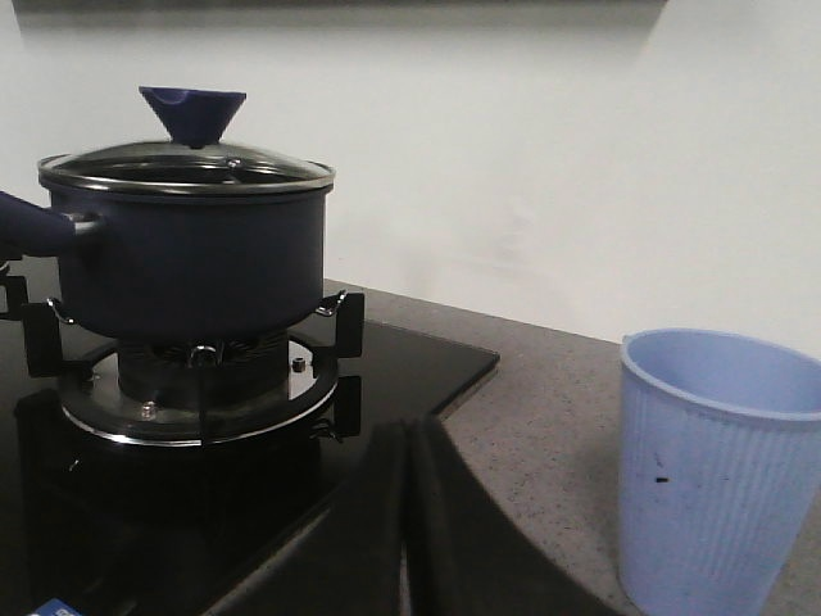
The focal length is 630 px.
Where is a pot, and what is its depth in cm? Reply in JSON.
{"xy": [186, 238], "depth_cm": 32.5}
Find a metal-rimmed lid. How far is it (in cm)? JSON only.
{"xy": [193, 163], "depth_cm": 37.1}
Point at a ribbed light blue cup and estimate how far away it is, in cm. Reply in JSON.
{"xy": [720, 481], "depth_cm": 21.9}
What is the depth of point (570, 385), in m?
0.475
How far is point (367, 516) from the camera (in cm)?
7.3
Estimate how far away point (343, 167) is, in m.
0.658
